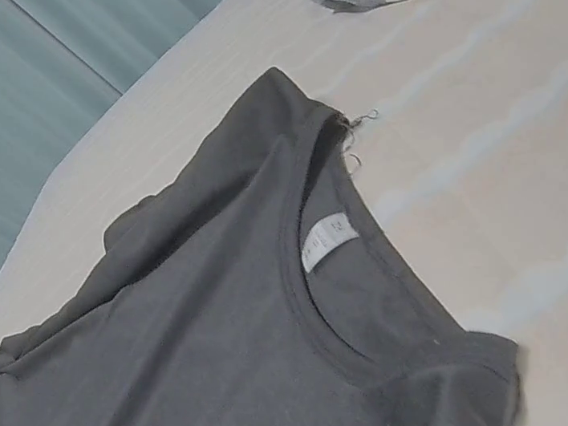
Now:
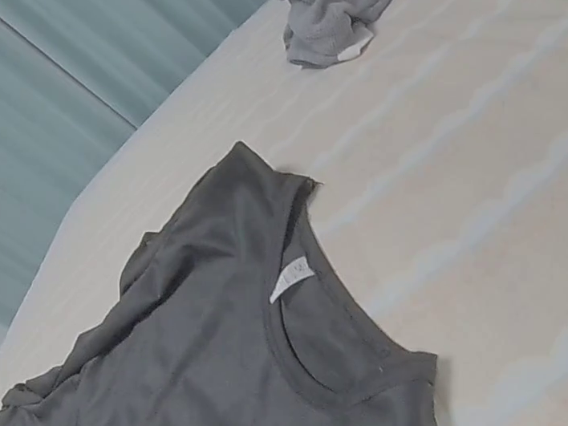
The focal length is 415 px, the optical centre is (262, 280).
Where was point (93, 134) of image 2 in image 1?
[77, 101]
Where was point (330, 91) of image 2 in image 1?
[381, 33]
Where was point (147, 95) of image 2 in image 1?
[135, 59]
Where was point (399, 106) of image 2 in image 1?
[489, 47]
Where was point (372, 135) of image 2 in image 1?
[457, 80]
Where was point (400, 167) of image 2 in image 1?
[511, 118]
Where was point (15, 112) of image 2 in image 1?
out of view
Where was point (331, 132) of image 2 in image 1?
[392, 77]
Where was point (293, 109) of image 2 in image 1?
[329, 55]
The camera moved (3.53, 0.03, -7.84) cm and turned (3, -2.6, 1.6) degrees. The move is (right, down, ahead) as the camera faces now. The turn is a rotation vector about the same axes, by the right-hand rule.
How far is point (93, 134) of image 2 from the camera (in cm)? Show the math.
In image 1: (77, 101)
Lens distortion: too large to triangulate
Estimated depth: about 166.0 cm
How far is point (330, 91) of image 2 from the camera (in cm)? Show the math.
In image 1: (381, 33)
Lens distortion: too large to triangulate
Estimated depth: about 37.5 cm
